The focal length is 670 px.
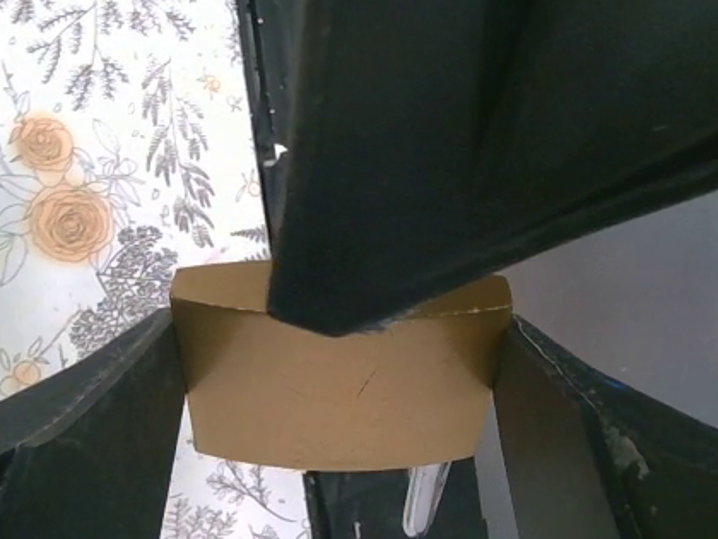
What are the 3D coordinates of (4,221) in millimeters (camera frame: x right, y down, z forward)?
(-174, -24, 323)

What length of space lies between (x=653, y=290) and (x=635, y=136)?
0.57 meters

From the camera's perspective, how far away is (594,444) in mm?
87

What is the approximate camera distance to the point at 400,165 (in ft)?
0.26

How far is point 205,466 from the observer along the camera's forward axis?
38.0cm

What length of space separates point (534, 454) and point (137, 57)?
318 mm

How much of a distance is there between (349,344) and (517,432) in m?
0.04

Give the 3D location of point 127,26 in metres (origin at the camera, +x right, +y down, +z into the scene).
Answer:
(-0.124, -0.130, 0.351)

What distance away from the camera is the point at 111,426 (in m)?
0.10

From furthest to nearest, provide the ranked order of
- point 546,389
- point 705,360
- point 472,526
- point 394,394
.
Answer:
point 705,360 → point 472,526 → point 394,394 → point 546,389

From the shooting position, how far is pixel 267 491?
0.40 meters

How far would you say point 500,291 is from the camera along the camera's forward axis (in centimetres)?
13.5

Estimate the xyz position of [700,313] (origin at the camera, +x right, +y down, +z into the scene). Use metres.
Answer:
(0.319, 0.041, 0.631)

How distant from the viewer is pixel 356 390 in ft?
0.44

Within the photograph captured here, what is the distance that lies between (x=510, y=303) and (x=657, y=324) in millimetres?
519

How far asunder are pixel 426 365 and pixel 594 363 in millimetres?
459

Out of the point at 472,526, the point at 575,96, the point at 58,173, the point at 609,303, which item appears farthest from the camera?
the point at 609,303

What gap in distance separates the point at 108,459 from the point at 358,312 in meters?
0.04

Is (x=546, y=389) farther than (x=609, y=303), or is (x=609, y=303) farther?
(x=609, y=303)

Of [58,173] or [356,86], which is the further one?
[58,173]

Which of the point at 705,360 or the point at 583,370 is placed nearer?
the point at 583,370

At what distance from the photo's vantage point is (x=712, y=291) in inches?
25.24

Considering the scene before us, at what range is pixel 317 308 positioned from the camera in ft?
0.31
